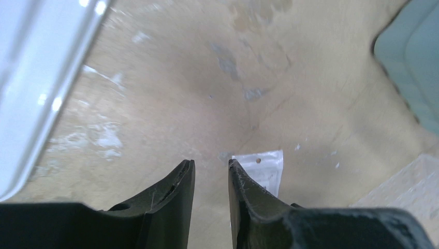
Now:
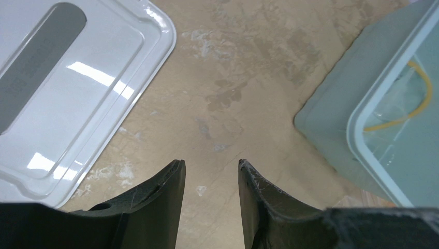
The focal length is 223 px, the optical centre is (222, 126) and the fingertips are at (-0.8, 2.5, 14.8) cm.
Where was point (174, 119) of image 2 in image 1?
[177, 47]
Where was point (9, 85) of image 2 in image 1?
out of view
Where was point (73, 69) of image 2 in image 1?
out of view
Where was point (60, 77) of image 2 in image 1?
out of view
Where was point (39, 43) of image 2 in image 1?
out of view
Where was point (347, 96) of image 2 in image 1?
out of view
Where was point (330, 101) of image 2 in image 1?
out of view
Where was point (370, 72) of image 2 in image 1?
out of view
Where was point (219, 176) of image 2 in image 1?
[252, 137]
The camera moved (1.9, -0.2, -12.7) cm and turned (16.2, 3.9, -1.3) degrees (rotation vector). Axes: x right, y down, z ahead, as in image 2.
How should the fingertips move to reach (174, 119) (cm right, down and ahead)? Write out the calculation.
Match in image 1: (177, 47)
Lens distortion: small
With the camera's turn undone = (177, 47) rotated by (-16.2, -3.9, 1.3) degrees = (165, 111)
Shift in x = 165 − 174 = -9 px, too small to triangulate
Depth by eye ≈ 31.5 cm
Right of the camera = (x − centre x) × depth ÷ focal length = (174 − 222) × 31.5 ÷ 223 = -6.8 cm
Down from the camera = (y − centre y) × depth ÷ focal length = (119 − 126) × 31.5 ÷ 223 = -1.0 cm
Offset = (right, down, depth) − fingertips = (-6.8, -1.0, 31.5) − (-0.8, 2.5, 14.8) = (-6.0, -3.5, 16.7) cm
If I closed now, would that point be between the fingertips? no
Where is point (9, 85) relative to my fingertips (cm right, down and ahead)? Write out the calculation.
Match in image 1: out of view, so can't triangulate
Depth by eye ≈ 23.8 cm
Right of the camera ≈ -23.0 cm
Down from the camera ≈ -4.4 cm
Offset = (right, down, depth) − fingertips = (-23.0, -4.4, 23.8) − (-0.8, 2.5, 14.8) = (-22.2, -6.9, 9.0) cm
If I closed now, would that point be between the fingertips? no
